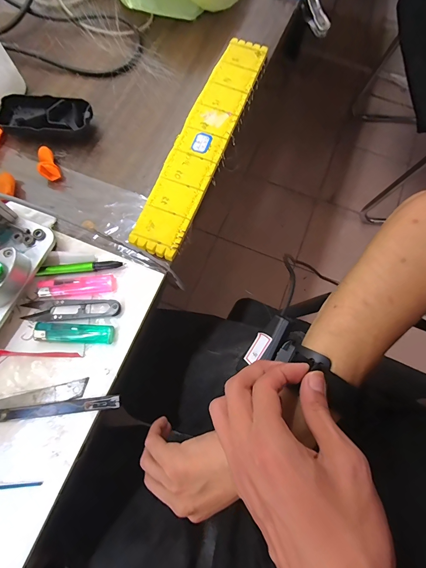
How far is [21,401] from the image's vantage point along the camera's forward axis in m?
0.278

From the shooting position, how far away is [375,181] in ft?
3.611

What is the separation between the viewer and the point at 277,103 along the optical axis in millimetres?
1142

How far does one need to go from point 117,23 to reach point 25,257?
0.378m

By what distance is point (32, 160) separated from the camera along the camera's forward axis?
37.0 centimetres

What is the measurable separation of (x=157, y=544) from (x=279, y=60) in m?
1.486

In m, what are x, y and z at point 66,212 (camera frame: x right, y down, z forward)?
(-0.174, -0.085, 0.344)

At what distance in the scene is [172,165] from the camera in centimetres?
35.4

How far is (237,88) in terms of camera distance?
0.394m

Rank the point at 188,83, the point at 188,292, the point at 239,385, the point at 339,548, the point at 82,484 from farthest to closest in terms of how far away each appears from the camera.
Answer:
1. the point at 188,292
2. the point at 188,83
3. the point at 82,484
4. the point at 239,385
5. the point at 339,548

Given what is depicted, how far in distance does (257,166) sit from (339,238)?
0.411 metres

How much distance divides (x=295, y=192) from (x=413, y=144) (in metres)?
0.505

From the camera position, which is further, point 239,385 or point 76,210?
point 76,210

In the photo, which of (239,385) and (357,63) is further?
(357,63)

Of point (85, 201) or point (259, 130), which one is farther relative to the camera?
point (259, 130)

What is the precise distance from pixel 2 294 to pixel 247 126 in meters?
1.095

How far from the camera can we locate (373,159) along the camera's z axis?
1139mm

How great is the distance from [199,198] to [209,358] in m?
0.215

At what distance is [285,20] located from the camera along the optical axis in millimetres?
460

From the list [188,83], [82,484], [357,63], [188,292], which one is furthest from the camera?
[357,63]

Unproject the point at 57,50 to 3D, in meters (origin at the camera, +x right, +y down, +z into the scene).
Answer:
(-0.219, -0.328, 0.408)

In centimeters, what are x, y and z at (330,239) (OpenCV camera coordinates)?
(43.9, -16.7, 108.5)

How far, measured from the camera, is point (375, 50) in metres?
1.181
